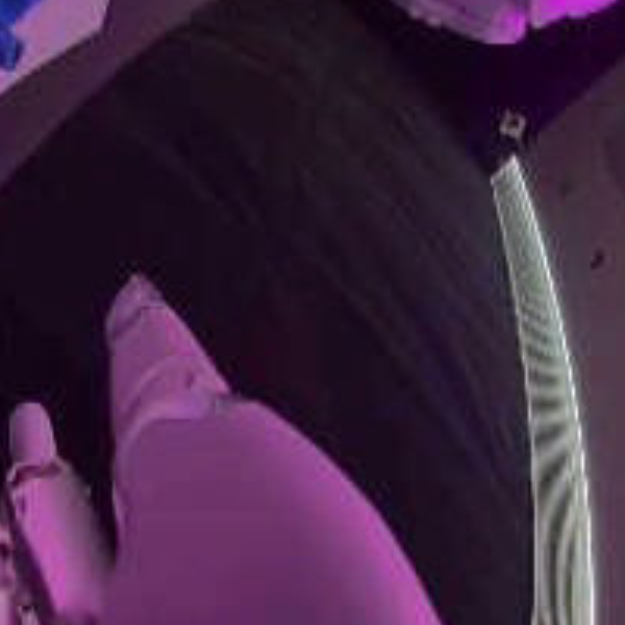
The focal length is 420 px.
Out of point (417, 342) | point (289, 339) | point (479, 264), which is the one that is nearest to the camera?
point (289, 339)

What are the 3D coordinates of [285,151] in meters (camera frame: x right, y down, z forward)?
(-0.059, -0.369, 1.229)

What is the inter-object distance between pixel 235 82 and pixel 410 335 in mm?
769

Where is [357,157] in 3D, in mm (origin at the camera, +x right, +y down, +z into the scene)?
(174, -438, 1543)

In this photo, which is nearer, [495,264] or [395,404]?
[395,404]

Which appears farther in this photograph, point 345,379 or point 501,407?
point 501,407

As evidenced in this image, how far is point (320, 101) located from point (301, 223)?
26.26 inches

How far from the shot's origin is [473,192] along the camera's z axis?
247.4 centimetres

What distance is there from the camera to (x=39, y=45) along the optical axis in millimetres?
233

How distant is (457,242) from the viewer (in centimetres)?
186.0

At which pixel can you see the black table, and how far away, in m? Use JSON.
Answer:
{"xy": [260, 198], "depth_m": 1.034}

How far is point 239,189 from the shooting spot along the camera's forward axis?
99.5 cm

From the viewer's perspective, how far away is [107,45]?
1.226ft

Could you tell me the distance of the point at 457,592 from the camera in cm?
92.9

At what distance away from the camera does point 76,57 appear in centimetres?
32.1

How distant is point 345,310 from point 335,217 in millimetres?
273

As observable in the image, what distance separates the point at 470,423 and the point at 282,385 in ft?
2.38

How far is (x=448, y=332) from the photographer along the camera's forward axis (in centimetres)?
140.6
